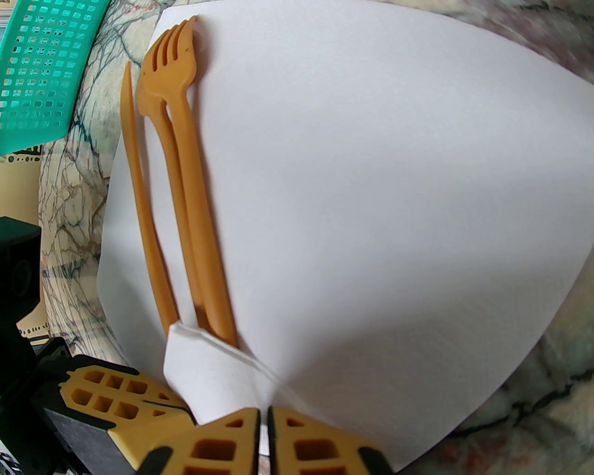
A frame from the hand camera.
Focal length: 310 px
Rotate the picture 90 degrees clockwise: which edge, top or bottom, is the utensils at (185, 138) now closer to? top
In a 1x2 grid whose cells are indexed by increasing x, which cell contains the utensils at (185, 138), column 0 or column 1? column 0
